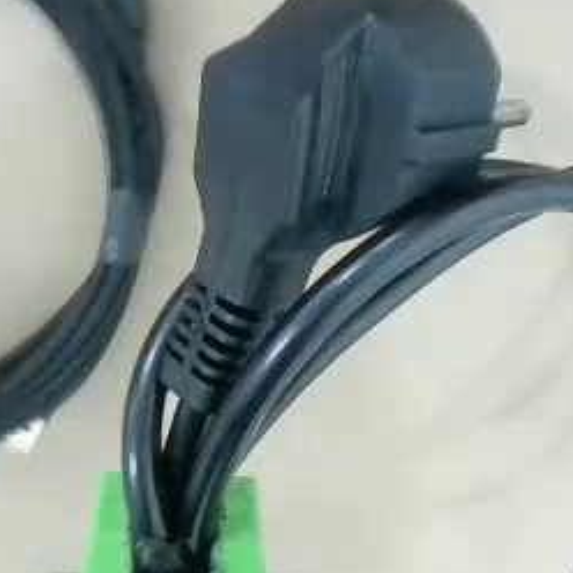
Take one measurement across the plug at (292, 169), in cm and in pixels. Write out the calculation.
True size ≈ 3.0 cm
Edges: (203, 66), (349, 236)
Size in the image = √((349 − 203)² + (236 − 66)²) = 224 px
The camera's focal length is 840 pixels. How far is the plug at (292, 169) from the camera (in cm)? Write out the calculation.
Depth = focal length × true size ÷ size in the image = 840 × 3.0 ÷ 224 = 11.2 cm
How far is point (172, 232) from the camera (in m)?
0.241
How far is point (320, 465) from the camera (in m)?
0.276
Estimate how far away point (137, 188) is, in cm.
22.1
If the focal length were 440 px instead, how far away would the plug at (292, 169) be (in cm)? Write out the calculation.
Depth = focal length × true size ÷ size in the image = 440 × 3.0 ÷ 224 = 5.9 cm
